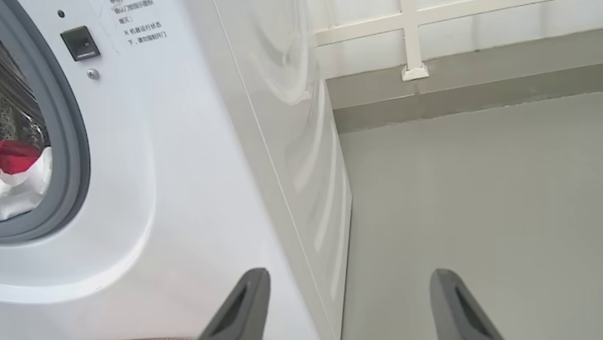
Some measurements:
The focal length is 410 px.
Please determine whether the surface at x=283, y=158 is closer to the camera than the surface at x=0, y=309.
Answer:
Yes.
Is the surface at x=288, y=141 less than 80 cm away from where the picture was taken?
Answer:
Yes.
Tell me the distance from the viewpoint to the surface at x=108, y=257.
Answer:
45.3 cm.
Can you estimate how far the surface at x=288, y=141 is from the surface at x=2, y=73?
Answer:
60.0 cm.
